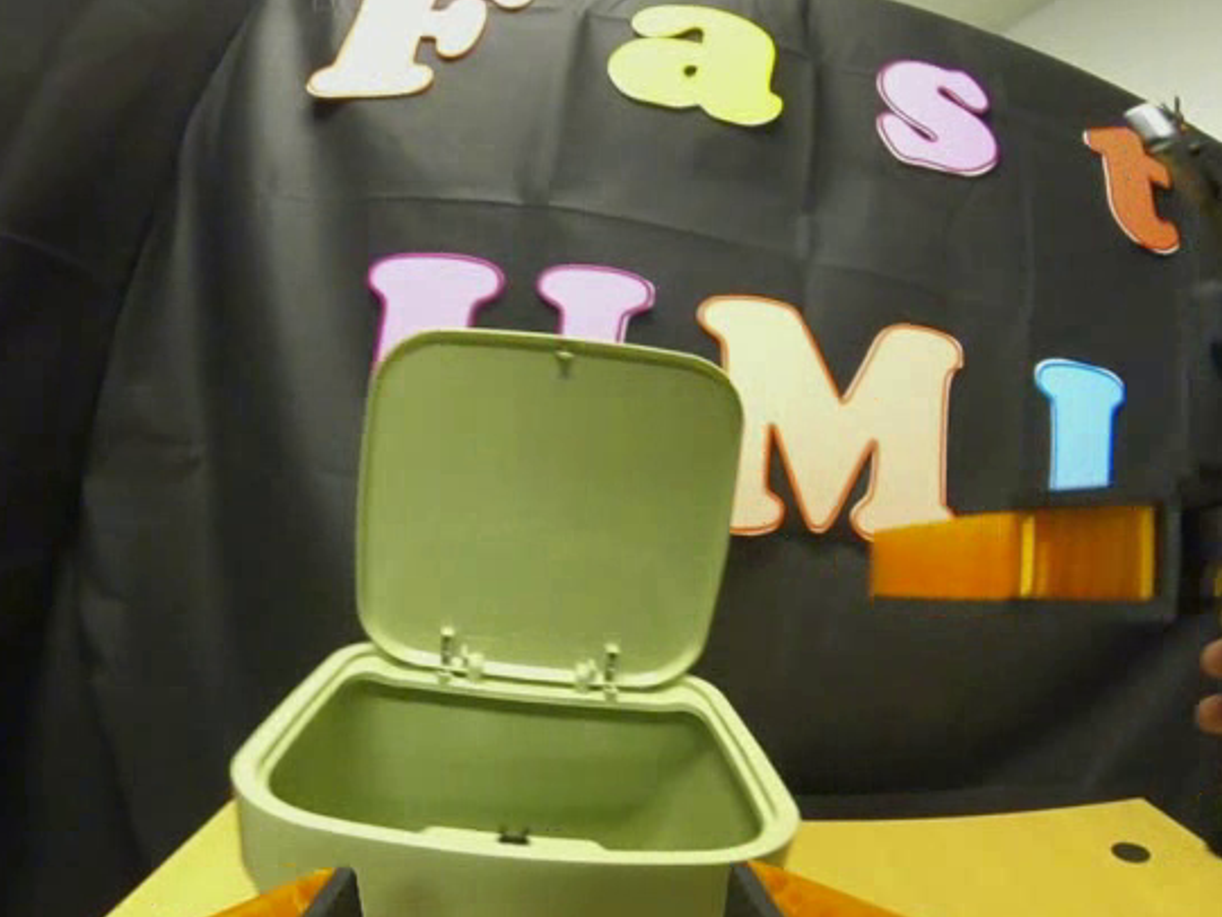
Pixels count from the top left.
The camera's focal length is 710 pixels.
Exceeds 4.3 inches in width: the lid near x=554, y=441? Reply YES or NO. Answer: YES
